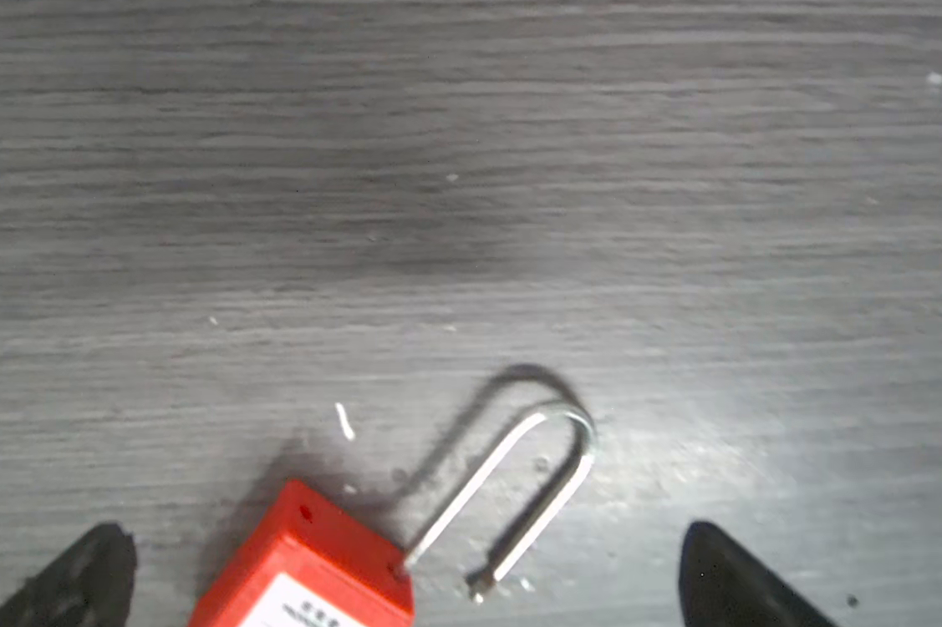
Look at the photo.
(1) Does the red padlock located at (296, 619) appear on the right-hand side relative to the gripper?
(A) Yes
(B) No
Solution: (B) No
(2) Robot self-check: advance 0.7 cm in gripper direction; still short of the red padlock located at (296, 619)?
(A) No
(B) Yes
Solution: (B) Yes
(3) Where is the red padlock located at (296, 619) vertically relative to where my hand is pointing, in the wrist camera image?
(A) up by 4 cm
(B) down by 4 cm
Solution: (B) down by 4 cm
